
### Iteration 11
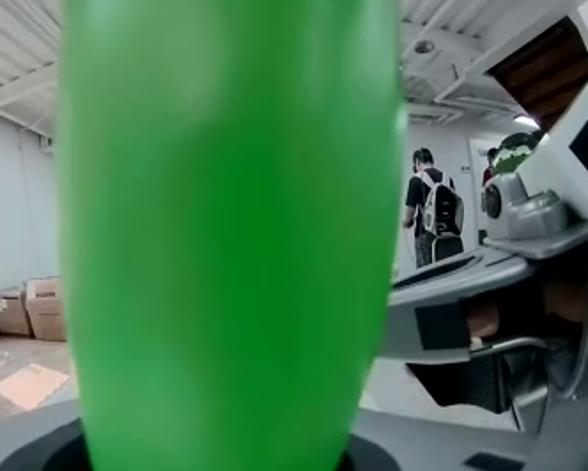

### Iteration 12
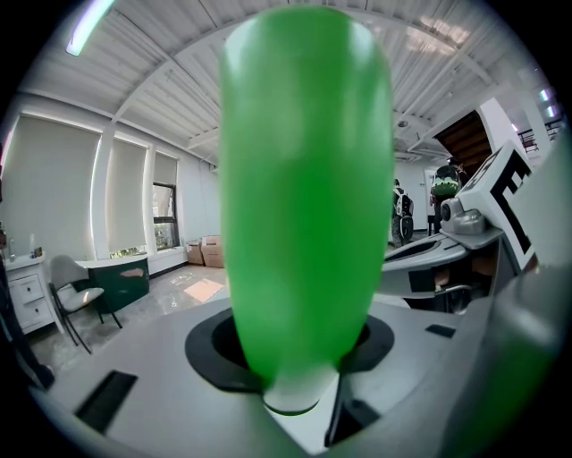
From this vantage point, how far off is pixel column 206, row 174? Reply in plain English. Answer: Roughly 10.8 ft.
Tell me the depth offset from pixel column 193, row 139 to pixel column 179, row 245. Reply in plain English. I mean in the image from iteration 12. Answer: Roughly 1.3 ft farther from the camera.
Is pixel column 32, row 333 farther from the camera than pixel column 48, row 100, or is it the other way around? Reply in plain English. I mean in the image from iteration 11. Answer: That's pixel column 48, row 100.
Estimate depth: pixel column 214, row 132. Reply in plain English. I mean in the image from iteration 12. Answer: 7.1 ft, roughly.
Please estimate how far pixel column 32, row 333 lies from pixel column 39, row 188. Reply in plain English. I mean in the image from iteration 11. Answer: Just about 6.8 ft.
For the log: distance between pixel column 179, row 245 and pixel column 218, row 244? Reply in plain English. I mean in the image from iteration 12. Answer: That's roughly 4.1 ft.
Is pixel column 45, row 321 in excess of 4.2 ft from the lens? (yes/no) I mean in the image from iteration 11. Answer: yes
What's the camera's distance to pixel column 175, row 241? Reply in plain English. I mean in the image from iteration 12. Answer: I'd say 8.6 ft.
